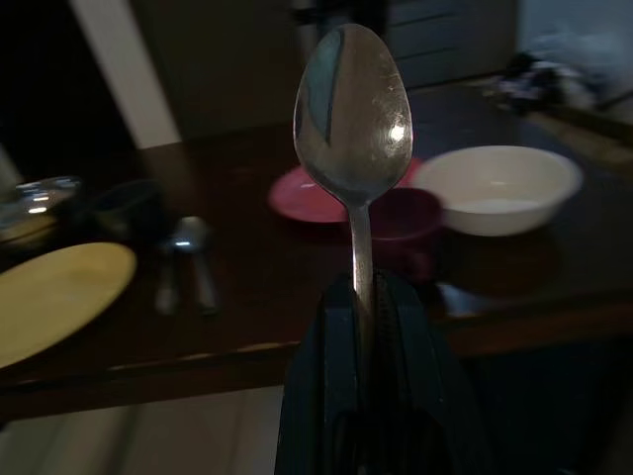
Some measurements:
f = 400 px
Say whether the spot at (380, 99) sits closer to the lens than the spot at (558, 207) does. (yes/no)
Yes.

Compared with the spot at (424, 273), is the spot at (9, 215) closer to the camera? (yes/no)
No.

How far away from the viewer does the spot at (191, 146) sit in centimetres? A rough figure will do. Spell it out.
Ninety centimetres.

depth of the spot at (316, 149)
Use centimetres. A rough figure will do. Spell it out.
Thirteen centimetres.

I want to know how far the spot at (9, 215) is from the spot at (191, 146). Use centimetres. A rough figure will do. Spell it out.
Forty centimetres.

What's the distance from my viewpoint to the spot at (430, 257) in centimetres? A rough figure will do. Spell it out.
Thirty-three centimetres.

